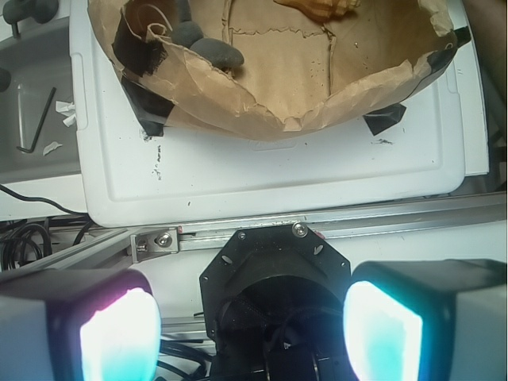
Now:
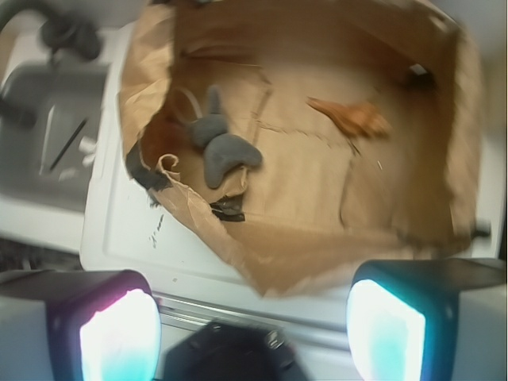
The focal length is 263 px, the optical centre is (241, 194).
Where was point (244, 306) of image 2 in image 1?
[262, 211]
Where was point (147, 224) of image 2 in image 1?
[146, 158]
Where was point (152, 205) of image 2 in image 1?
[146, 139]
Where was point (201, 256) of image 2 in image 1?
[208, 175]
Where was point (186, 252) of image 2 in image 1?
[193, 175]
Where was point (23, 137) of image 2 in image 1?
out of view
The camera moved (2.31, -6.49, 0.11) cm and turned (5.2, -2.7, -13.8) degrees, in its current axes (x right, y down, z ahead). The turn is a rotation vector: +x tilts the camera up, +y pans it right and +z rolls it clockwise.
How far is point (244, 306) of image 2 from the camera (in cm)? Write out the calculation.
Match in image 1: (262, 211)
Lens distortion: small
With the camera's turn undone = (262, 211) rotated by (-5.2, 2.7, 13.8) degrees = (267, 241)
Disparity in y = 241 - 306 = -65 px
Pixels from centre = 241 - 194 = 47 px
Depth = (focal length * move down - pixels from centre * move ahead) / disparity = (263 * (-6.49) - 47 * 0.11) / (-65) = (-1706.87 - 5.17) / (-65) = -1712.04 / (-65) = 26.3 cm
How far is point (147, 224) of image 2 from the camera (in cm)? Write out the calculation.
Match in image 1: (146, 158)
Lens distortion: small
With the camera's turn undone = (146, 158) rotated by (-5.2, 2.7, 13.8) degrees = (169, 163)
Disparity in y = 163 - 224 = -61 px
Pixels from centre = 163 - 194 = -31 px
Depth = (focal length * move down - pixels from centre * move ahead) / disparity = (263 * (-6.49) - (-31) * 0.11) / (-61) = (-1706.87 - (-3.41)) / (-61) = -1703.46 / (-61) = 27.9 cm
